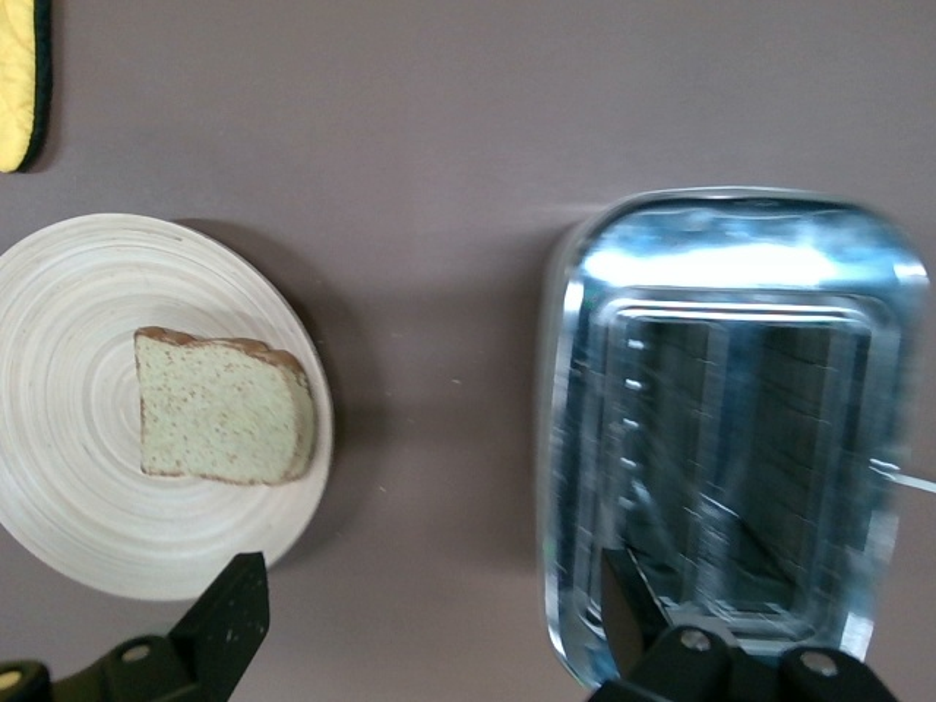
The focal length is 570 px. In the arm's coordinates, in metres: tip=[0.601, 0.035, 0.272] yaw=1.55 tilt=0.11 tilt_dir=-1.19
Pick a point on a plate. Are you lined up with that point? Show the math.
Plate: at (73, 440)
Spot straight below the gripper: (491, 372)
Gap right in the image ≈ -0.345 m
Gap up in the image ≈ -0.057 m
Image right, in the arm's axes = (cos(yaw), sin(yaw)) = (cos(1.55), sin(1.55)) = (0.021, 1.000)
Image up, in the arm's axes = (-sin(yaw), cos(yaw)) = (-1.000, 0.021)
Move = gap right * image right + gap up * image up = -0.345 * (0.021, 1.000) + (-0.057) * (-1.000, 0.021) = (0.050, -0.346) m
New position = tip + move = (0.601, 0.035) + (0.050, -0.346) = (0.651, -0.311) m
Distance to move = sqrt(0.050^2 + (-0.346)^2) = 0.350 m
Lined up (within 0.02 m)? 0.350 >= 0.02, so no
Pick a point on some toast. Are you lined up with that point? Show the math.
Toast: at (224, 408)
Spot straight below the gripper: (491, 372)
Gap right in the image ≈ -0.199 m
Gap up in the image ≈ -0.022 m
Image right, in the arm's axes = (cos(yaw), sin(yaw)) = (cos(1.55), sin(1.55)) = (0.021, 1.000)
Image up, in the arm's axes = (-sin(yaw), cos(yaw)) = (-1.000, 0.021)
Move = gap right * image right + gap up * image up = -0.199 * (0.021, 1.000) + (-0.022) * (-1.000, 0.021) = (0.018, -0.199) m
New position = tip + move = (0.601, 0.035) + (0.018, -0.199) = (0.619, -0.164) m
Distance to move = sqrt(0.018^2 + (-0.199)^2) = 0.200 m
Lined up (within 0.02 m)? 0.200 >= 0.02, so no
